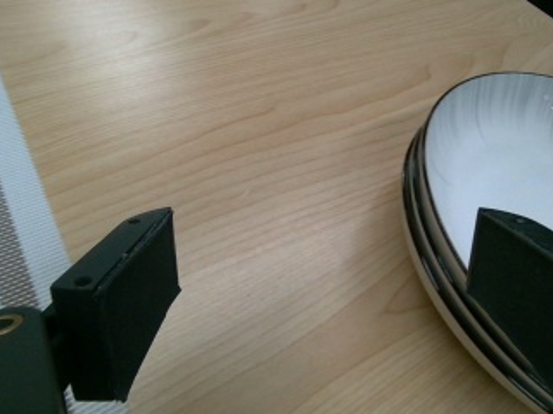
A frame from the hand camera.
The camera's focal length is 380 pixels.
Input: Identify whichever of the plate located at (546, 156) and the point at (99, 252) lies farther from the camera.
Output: the plate located at (546, 156)
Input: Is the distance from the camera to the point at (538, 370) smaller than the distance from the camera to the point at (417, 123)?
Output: Yes.
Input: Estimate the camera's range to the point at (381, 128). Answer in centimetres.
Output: 22.9 cm.
